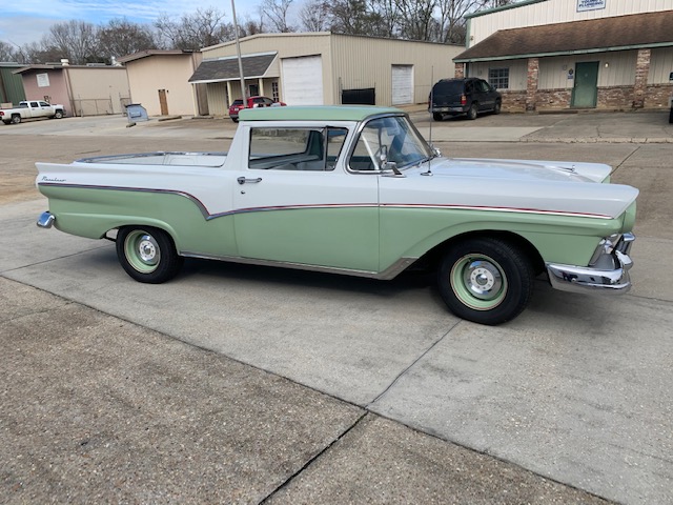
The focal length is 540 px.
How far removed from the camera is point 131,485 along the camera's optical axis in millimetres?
2664

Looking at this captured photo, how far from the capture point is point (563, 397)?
330 cm

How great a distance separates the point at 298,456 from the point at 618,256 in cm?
278

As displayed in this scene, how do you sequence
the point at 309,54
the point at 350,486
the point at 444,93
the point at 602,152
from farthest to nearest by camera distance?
the point at 309,54 → the point at 444,93 → the point at 602,152 → the point at 350,486

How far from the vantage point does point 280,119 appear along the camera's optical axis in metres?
4.88

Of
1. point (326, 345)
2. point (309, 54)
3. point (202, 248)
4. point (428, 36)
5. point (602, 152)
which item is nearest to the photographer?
point (326, 345)

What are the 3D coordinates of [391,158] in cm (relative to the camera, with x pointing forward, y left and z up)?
(464, -47, 80)

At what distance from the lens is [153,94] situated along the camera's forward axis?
46656 millimetres

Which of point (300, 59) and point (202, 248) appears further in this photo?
point (300, 59)

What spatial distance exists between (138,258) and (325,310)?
2282 millimetres

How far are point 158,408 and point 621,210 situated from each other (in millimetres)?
3294

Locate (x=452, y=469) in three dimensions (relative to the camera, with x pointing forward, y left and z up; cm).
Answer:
(271, -58, -108)

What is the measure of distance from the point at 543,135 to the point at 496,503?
18.3 metres

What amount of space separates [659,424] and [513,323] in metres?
1.44

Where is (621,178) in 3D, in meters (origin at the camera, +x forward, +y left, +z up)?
(10.34, -5.44, 1.41)

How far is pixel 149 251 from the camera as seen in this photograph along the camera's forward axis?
5.66m

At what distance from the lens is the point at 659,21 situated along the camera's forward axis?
25125mm

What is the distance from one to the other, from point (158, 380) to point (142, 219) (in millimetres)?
2230

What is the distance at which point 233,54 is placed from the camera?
37750 millimetres

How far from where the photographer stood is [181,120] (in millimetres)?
40562

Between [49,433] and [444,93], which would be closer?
[49,433]

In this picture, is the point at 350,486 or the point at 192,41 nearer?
the point at 350,486

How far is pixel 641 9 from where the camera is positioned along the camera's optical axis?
1025 inches
